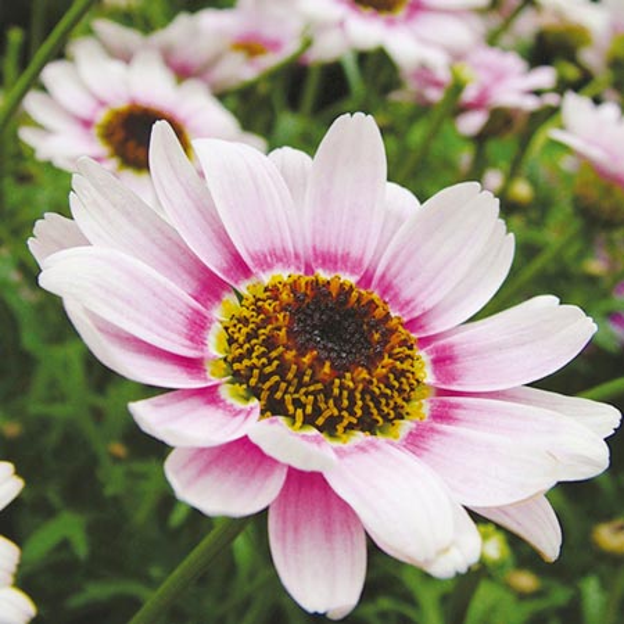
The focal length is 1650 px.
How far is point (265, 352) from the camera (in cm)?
18.2
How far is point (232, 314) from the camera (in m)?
0.188
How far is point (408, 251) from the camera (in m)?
0.193
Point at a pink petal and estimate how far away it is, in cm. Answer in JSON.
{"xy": [502, 449], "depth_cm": 16.8}
